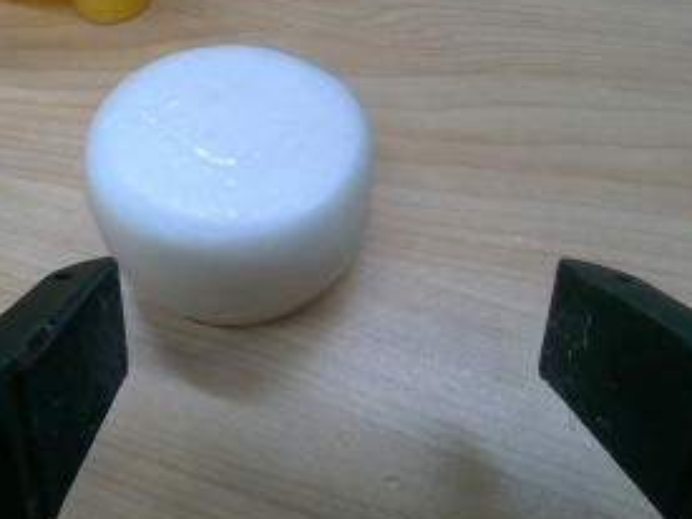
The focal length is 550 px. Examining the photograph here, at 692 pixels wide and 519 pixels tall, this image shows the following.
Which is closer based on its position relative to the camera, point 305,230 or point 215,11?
point 305,230

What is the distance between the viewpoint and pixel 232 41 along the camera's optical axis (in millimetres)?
190

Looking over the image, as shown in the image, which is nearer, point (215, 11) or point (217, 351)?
point (217, 351)

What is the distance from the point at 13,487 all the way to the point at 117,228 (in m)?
0.059

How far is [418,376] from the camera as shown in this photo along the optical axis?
0.418 feet

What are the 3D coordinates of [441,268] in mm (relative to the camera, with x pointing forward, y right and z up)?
(144, 24, -2)

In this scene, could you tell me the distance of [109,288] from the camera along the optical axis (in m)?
0.085

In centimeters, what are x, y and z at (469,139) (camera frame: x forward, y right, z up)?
(17.0, 3.6, 3.6)

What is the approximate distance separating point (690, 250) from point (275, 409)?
11.6 centimetres

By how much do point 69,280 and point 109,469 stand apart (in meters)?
0.052

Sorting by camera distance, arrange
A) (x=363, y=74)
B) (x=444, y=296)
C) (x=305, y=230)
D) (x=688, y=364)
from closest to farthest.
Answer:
(x=688, y=364) → (x=305, y=230) → (x=444, y=296) → (x=363, y=74)

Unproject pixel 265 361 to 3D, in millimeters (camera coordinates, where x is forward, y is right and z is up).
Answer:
(127, -19, -24)

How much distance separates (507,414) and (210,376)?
0.067 m

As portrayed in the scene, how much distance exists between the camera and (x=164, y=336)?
12.8 cm

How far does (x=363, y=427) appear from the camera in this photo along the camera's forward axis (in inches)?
4.73

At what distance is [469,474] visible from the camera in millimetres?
117

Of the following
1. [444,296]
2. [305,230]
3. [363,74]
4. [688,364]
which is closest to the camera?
[688,364]

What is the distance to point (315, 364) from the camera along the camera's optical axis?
12.7cm

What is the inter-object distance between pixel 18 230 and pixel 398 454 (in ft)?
0.377

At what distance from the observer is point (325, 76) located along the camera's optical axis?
12.9 cm

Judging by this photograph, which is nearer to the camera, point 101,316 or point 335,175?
point 101,316

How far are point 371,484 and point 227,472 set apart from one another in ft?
0.099

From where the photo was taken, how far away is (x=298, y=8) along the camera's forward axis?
0.203 meters
